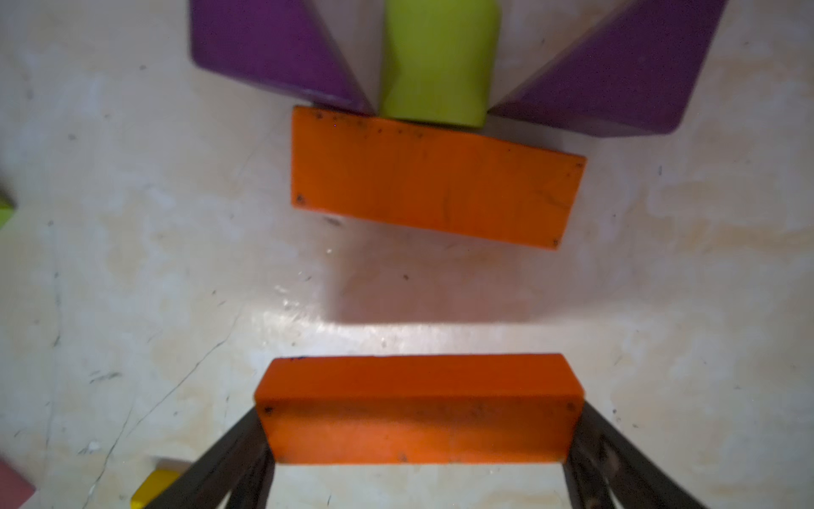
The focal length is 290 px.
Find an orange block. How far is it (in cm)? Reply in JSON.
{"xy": [383, 170], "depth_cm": 9.0}
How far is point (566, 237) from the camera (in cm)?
11.0
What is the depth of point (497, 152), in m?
0.09
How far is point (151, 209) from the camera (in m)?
0.11
